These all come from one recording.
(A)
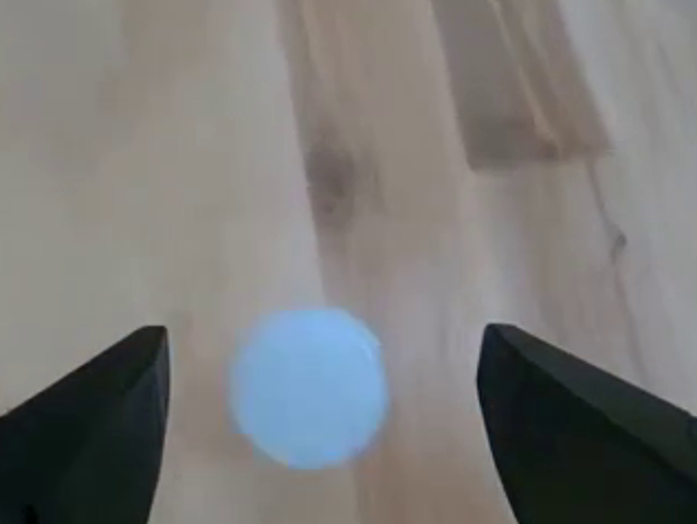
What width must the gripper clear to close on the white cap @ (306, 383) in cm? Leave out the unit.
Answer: 2.6
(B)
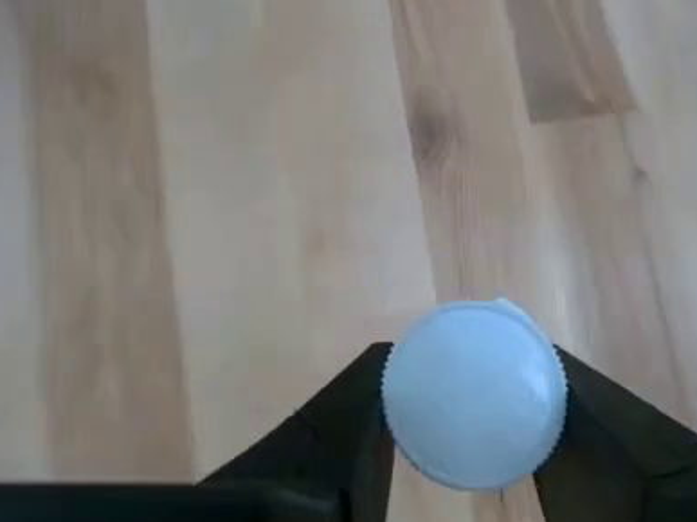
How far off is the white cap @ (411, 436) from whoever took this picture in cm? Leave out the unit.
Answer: 9.0
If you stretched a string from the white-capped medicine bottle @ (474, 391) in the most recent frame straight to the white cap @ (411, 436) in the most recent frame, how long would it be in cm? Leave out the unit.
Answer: 1.2
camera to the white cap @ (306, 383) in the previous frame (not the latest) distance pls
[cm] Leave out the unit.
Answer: 11.7
